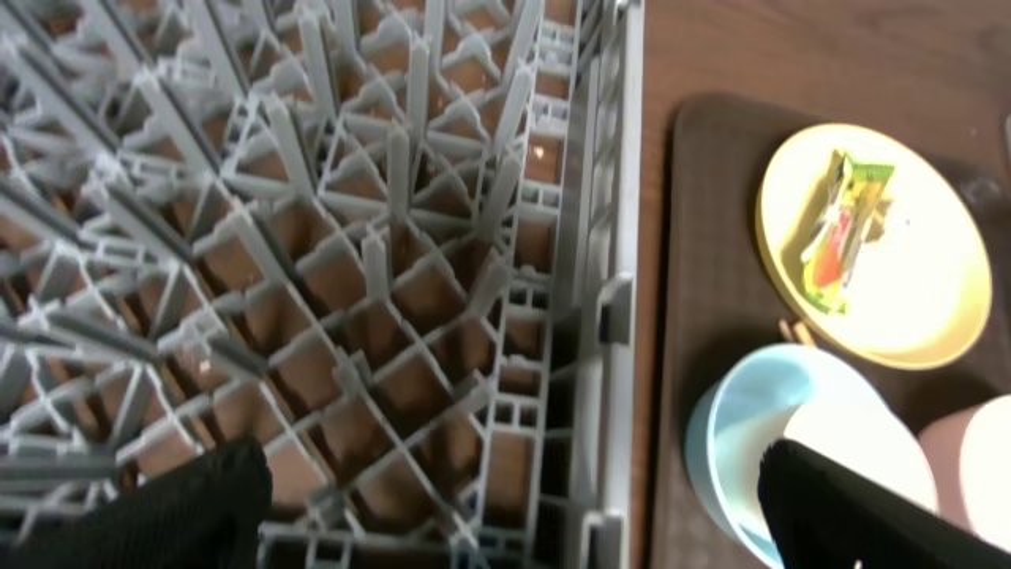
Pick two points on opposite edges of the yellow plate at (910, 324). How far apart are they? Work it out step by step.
True span ≈ 18.2 cm
Edge pixels: (777, 153), (970, 345)
Span in the image = √((970 − 777)² + (345 − 153)²) = 272 px
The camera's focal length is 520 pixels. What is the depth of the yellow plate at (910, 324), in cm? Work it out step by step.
Distance from the camera = focal length × true span / span in the image = 520 × 18.2 / 272 = 34.8 cm
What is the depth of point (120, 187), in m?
0.21
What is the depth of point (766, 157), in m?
0.39
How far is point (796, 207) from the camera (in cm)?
37.4
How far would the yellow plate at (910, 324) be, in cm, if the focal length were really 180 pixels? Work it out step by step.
Distance from the camera = focal length × true span / span in the image = 180 × 18.2 / 272 = 12.0 cm
